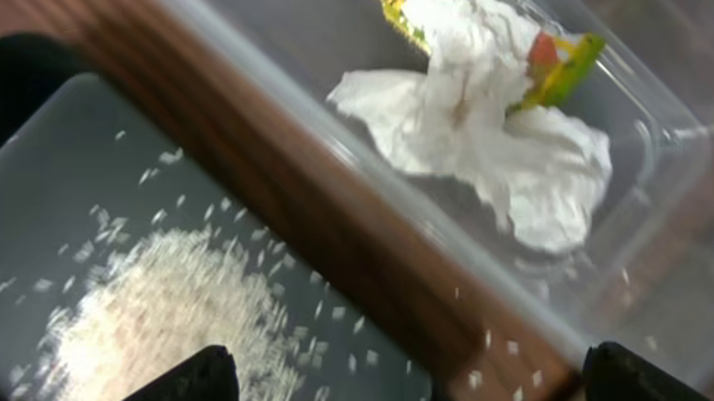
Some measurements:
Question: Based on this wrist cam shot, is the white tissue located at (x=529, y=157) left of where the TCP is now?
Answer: no

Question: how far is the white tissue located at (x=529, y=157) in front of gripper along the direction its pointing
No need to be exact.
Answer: about 14 cm

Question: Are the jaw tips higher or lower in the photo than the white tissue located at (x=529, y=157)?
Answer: lower

